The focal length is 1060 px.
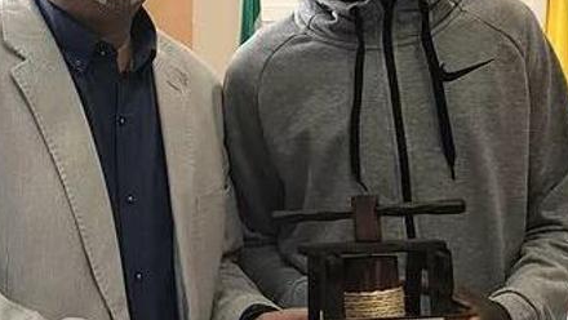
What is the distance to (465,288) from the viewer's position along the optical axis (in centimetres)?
124

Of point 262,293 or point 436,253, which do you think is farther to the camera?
point 262,293

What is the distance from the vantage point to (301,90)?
4.37 ft

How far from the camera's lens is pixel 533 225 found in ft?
4.38

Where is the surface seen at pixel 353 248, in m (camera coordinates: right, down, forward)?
(0.07, 0.09, 1.10)

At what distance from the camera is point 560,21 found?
385cm

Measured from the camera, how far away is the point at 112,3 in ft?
4.00

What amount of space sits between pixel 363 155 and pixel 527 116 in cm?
21

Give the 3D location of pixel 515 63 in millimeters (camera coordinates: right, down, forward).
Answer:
(285, -118, 1304)

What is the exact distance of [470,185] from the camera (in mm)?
1288

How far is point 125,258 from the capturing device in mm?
1210

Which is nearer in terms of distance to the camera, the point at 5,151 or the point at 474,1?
the point at 5,151

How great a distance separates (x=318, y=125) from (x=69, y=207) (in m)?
0.33

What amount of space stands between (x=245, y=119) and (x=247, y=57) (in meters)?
0.08

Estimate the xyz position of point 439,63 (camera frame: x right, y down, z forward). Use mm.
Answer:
(191, -118, 1302)

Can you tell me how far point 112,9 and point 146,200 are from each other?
226 mm

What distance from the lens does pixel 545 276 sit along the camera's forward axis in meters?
1.26

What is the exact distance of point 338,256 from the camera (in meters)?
1.11

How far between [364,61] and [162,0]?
1286 millimetres
